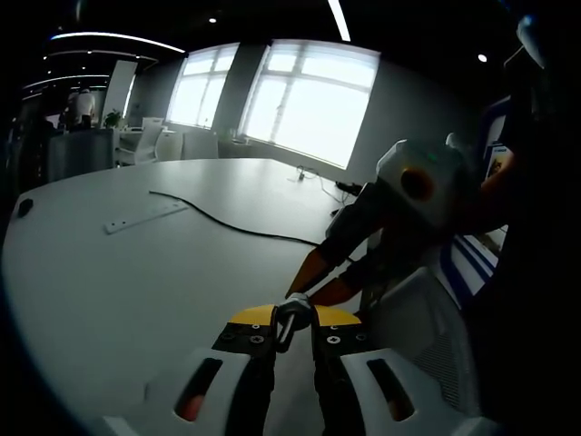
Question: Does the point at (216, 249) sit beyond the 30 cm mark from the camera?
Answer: yep

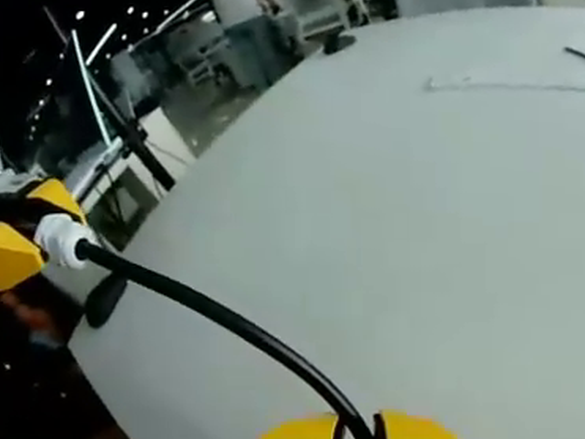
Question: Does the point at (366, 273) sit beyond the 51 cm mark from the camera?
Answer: nope

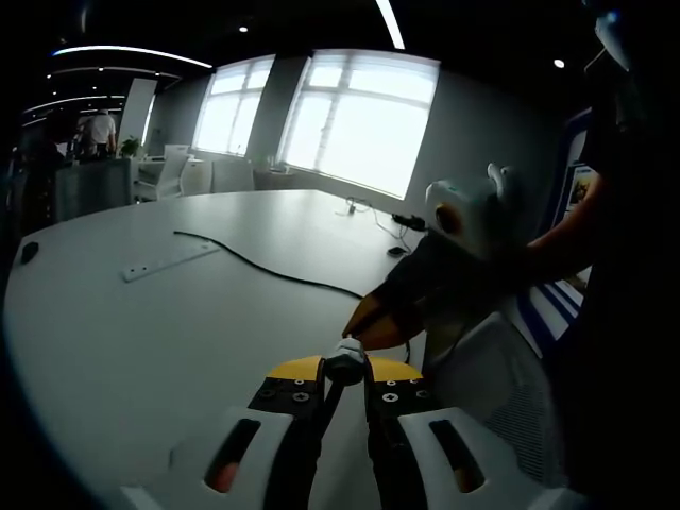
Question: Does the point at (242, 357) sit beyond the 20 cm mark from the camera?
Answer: yep

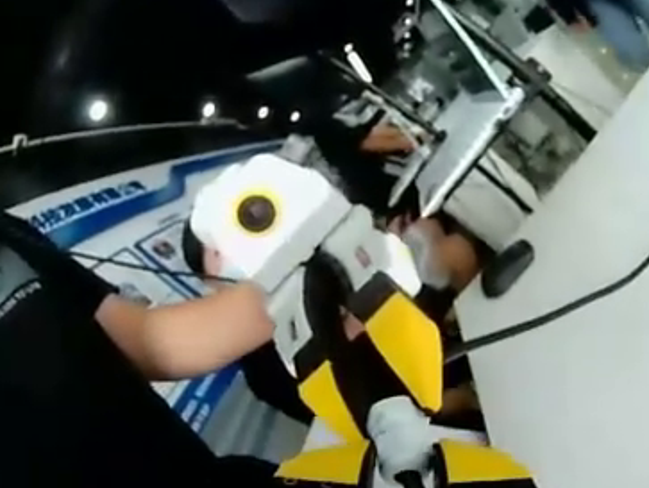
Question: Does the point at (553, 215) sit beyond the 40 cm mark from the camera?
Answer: yep

